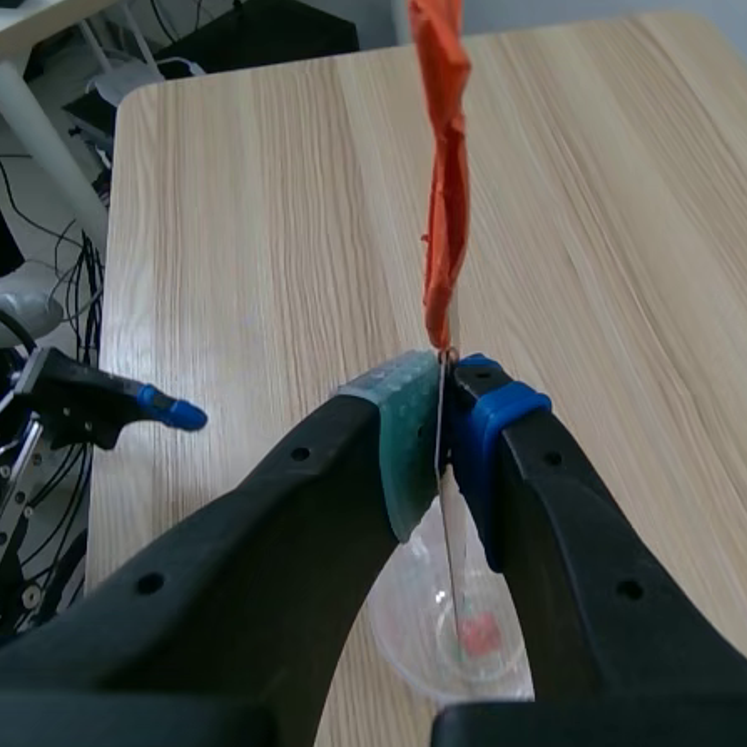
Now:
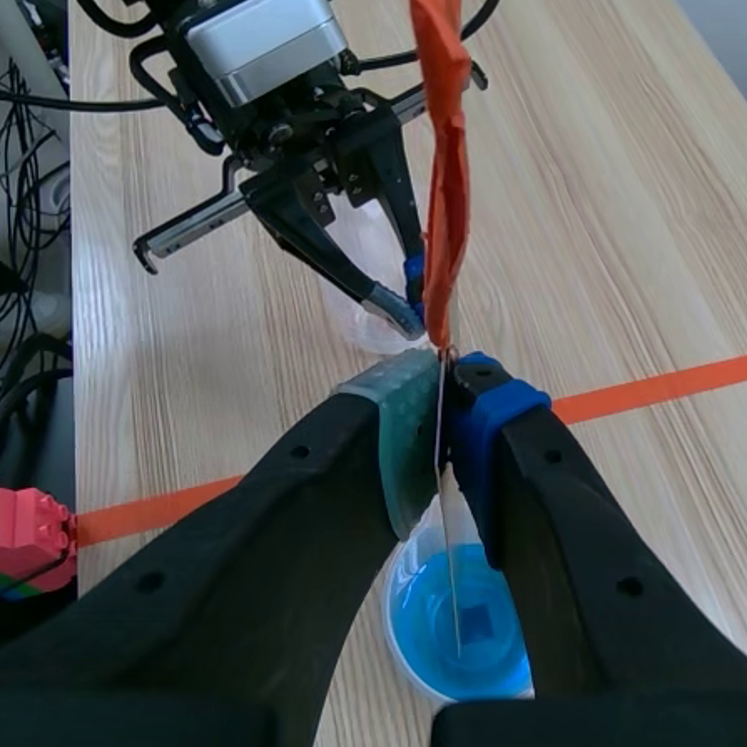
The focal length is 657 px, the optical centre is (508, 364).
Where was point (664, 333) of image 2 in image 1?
out of view
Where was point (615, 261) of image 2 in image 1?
out of view
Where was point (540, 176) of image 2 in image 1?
[663, 399]
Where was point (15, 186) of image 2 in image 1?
[84, 327]
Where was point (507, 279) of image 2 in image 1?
hidden
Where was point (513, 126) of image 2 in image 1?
[624, 327]
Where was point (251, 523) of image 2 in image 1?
on the gripper
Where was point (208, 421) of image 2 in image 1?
out of view
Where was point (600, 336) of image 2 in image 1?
out of view
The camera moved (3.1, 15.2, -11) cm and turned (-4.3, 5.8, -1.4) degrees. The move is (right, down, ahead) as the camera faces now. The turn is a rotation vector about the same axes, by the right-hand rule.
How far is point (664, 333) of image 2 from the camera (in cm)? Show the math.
Match in image 1: out of view, so can't triangulate
Depth by eye ≈ 48.9 cm
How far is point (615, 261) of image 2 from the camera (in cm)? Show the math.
Match in image 1: out of view, so can't triangulate
Depth by eye ≈ 51.8 cm
